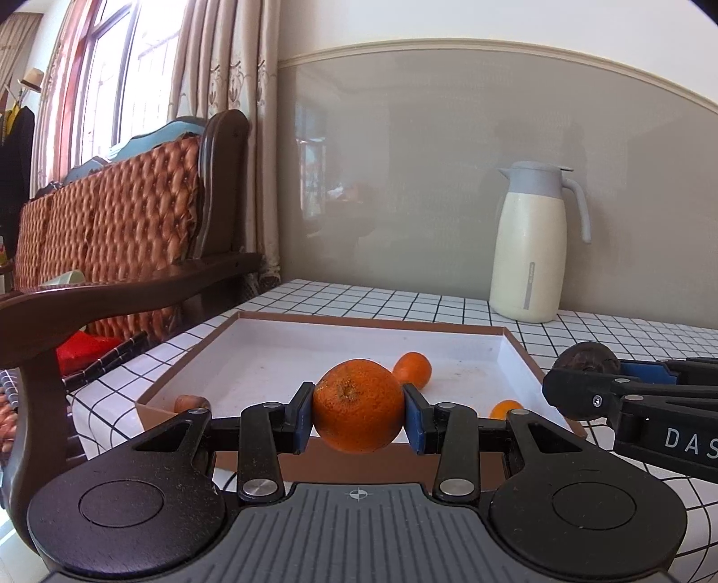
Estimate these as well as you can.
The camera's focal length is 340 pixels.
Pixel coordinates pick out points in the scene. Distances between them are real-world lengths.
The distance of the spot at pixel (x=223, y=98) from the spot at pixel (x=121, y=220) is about 401 millimetres.
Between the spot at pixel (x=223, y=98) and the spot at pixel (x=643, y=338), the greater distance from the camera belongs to the spot at pixel (x=223, y=98).
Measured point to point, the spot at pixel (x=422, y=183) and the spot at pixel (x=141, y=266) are 641 millimetres apart.
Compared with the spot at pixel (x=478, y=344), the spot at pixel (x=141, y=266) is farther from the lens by 260 millimetres.
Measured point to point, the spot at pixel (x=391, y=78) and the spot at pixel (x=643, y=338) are 725 millimetres apart.
